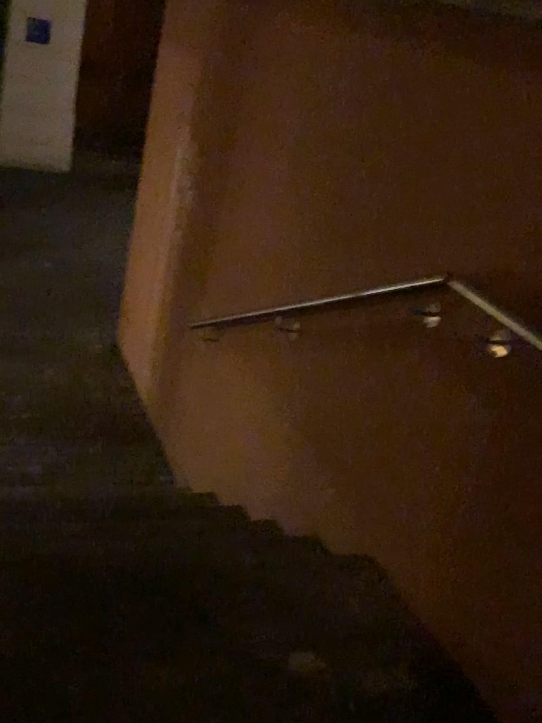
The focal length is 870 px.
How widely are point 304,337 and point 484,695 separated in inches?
57.0

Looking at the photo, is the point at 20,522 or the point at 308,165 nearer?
the point at 20,522

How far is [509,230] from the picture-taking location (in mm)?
2050

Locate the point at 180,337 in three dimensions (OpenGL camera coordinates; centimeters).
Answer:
(-45, 12, -443)

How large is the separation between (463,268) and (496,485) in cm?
57

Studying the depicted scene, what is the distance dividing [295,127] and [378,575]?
1721mm

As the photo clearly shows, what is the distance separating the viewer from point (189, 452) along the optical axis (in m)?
4.21

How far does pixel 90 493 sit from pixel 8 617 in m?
1.60

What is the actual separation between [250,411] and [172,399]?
1.08 m

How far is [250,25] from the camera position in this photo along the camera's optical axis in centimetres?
384

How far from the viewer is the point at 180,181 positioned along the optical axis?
469 centimetres

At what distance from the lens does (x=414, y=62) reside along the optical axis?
251cm

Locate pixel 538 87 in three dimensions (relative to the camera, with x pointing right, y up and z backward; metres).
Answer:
(0.61, 0.62, -1.99)

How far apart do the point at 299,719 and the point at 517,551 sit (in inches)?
23.8

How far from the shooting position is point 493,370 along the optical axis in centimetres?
206

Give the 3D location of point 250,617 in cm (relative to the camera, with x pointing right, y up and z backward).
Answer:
(-5, -65, -220)

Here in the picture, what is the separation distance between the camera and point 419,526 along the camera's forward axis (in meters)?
2.31

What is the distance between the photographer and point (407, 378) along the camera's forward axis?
2.43 meters

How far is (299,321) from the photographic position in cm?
312
